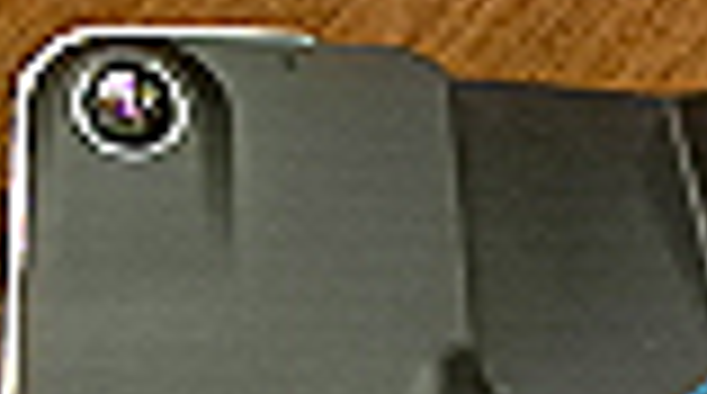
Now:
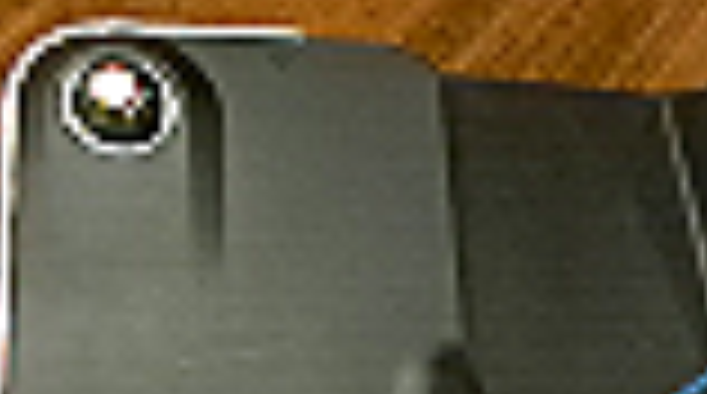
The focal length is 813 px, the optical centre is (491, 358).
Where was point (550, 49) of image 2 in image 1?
[553, 48]
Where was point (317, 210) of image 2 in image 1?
[327, 213]
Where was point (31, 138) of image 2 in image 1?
[40, 146]
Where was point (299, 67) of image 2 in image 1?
[308, 68]
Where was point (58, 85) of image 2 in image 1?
[67, 87]
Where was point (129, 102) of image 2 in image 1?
[138, 103]
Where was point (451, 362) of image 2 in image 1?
[460, 364]
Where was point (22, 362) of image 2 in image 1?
[33, 370]
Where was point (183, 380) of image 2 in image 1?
[195, 383]
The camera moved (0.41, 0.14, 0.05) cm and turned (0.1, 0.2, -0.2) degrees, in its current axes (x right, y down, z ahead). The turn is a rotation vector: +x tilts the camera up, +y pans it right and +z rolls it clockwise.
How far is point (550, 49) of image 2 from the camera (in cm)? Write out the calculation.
In image 1: (553, 48)
Lens distortion: small
With the camera's turn undone = (553, 48) rotated by (-0.1, -0.2, 0.2) degrees = (551, 50)
Disparity in x = 551 - 550 = 1 px, too small to triangulate
Depth ~ 82.9 cm
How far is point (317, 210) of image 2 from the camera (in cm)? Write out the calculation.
In image 1: (327, 213)
Lens distortion: small
With the camera's turn undone = (327, 213) rotated by (-0.1, -0.2, 0.2) degrees = (325, 214)
Disparity in x = 325 - 317 = 8 px, too small to triangulate
Depth ~ 43.3 cm
